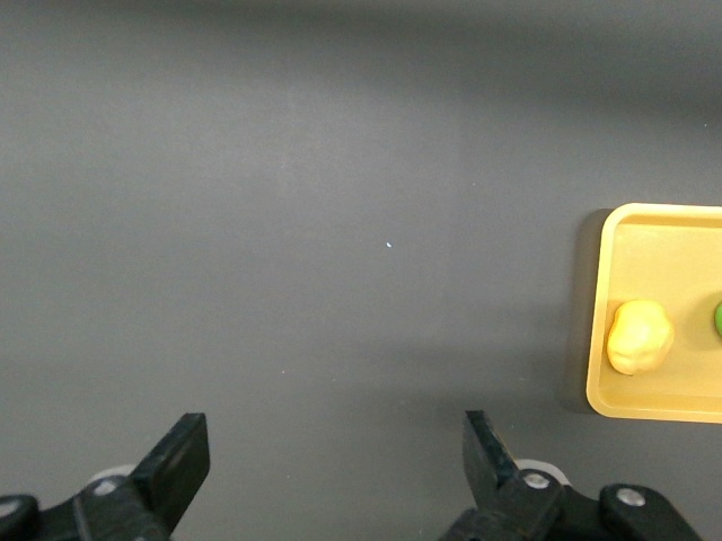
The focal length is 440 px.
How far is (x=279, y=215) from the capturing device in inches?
21.72

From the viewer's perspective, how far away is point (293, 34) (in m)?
0.529

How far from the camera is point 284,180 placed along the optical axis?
54.7 centimetres

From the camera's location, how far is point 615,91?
526mm

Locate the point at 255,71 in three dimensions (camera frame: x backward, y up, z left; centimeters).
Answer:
(-53.5, 25.1, 13.4)

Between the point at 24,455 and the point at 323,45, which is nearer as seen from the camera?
the point at 323,45

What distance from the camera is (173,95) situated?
54.0 centimetres

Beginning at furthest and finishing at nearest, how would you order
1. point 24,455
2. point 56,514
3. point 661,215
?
1. point 24,455
2. point 661,215
3. point 56,514

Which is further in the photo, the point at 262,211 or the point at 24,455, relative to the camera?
the point at 24,455

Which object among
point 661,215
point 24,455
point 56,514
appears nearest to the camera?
point 56,514

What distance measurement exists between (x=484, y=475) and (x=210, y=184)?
0.514 m

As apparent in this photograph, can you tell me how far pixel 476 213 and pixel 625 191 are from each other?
186 mm

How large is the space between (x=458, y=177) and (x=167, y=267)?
0.388m

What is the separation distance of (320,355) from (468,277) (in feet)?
0.703

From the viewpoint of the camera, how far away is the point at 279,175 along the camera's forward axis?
1.793ft

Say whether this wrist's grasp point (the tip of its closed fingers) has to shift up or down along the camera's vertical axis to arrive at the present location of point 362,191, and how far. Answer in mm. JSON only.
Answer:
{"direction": "up", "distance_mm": 167}

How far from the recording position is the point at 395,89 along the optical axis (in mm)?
533

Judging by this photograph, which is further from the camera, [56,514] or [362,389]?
[362,389]

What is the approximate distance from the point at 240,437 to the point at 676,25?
746 mm

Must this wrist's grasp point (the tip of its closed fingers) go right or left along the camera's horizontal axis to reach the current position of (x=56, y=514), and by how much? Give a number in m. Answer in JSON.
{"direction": "left", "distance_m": 0.063}

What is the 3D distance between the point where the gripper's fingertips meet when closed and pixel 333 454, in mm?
455

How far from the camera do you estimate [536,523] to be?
0.089m

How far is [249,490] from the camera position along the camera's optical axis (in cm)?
59.0

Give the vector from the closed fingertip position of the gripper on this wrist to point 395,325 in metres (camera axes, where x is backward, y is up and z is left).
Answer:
(-0.397, -0.002, -0.050)

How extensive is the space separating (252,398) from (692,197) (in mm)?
613

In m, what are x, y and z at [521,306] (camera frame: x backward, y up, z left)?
(-0.555, -0.039, -0.200)

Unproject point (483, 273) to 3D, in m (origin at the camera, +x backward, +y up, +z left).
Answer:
(-0.552, 0.003, -0.150)
